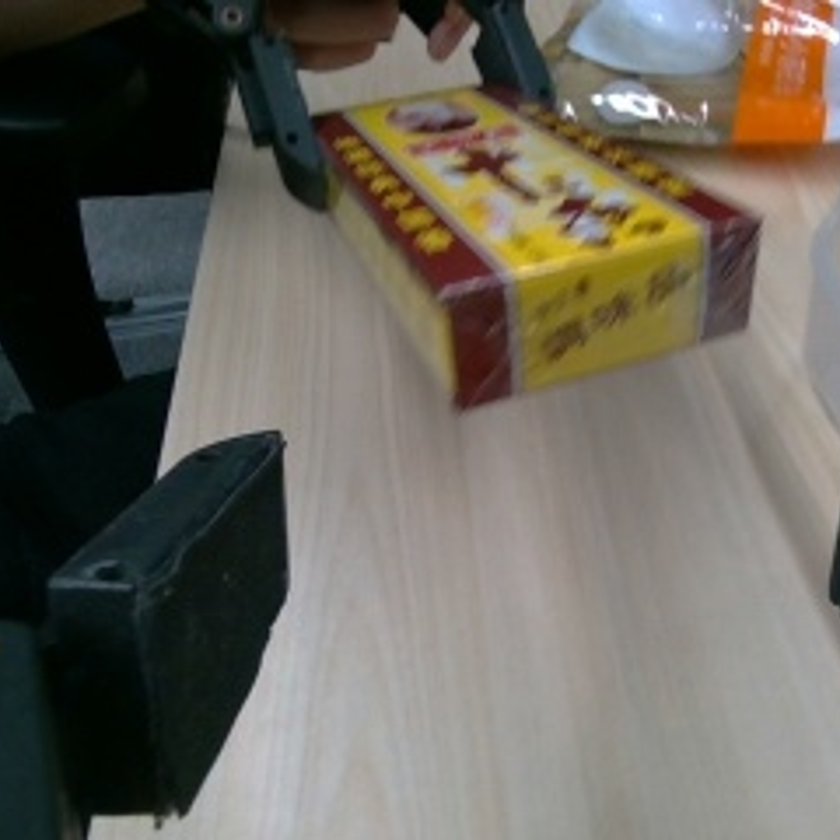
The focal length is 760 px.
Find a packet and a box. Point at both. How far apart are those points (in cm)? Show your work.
Packet: pixel (680, 71), depth ≈ 35.3 cm
Box: pixel (561, 264), depth ≈ 13.4 cm
Gap across the image ≈ 15.6 cm
Depth gap = 35.3 - 13.4 = 21.9 cm
Total distance = √(gap across the image² + depth gap²) = √(15.6² + 21.9²) = 26.9 cm
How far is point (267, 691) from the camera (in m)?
0.209
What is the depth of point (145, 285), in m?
1.362
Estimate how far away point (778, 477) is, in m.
0.235
